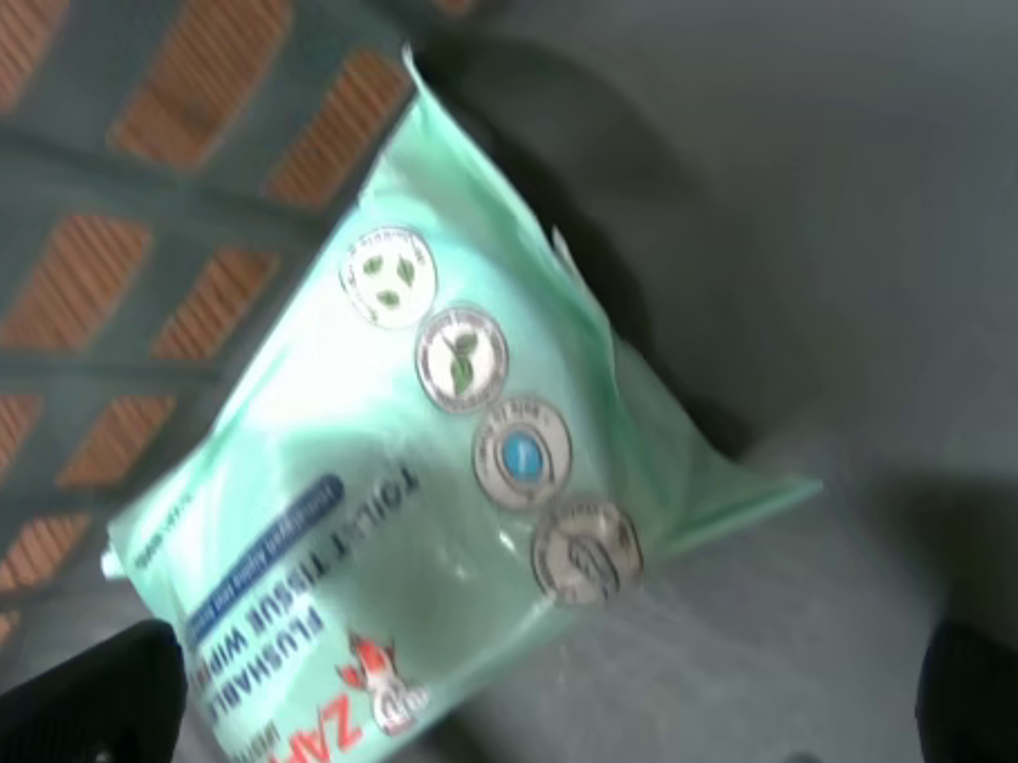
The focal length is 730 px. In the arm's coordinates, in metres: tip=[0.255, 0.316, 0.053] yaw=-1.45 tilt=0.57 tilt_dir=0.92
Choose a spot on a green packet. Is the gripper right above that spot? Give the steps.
Green packet: at (454, 470)
Going straight down, the gripper lands at: (548, 648)
Gap right in the image ≈ -0.014 m
Gap up in the image ≈ 0.024 m
Image right, in the arm's axes = (cos(yaw), sin(yaw)) = (cos(-1.45), sin(-1.45)) = (0.121, -0.993)
Image up, in the arm's axes = (-sin(yaw), cos(yaw)) = (0.993, 0.121)
Move = gap right * image right + gap up * image up = -0.014 * (0.121, -0.993) + 0.024 * (0.993, 0.121) = (0.022, 0.017) m
Target = tip + move = (0.255, 0.316) + (0.022, 0.017) = (0.277, 0.333) m
Distance to move = sqrt(0.022^2 + 0.017^2) = 0.028 m
Lined up (within 0.02 m)? 0.028 >= 0.02, so no
